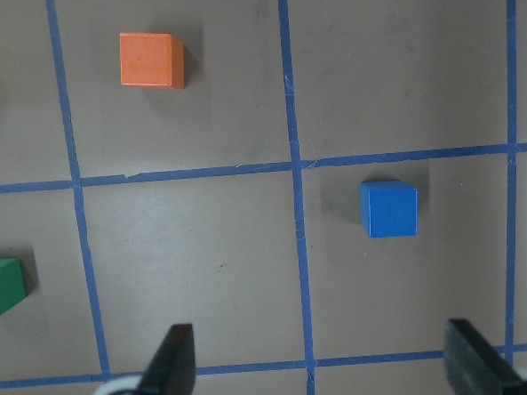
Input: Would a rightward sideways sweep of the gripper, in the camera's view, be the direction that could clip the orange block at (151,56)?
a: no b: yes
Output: a
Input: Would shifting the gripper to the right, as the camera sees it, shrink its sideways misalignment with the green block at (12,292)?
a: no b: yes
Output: a
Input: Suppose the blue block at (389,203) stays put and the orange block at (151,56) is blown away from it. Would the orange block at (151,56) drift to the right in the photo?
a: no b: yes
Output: a
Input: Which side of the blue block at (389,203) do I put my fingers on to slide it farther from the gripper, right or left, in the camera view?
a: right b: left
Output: b
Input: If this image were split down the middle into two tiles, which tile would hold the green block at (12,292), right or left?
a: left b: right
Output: a
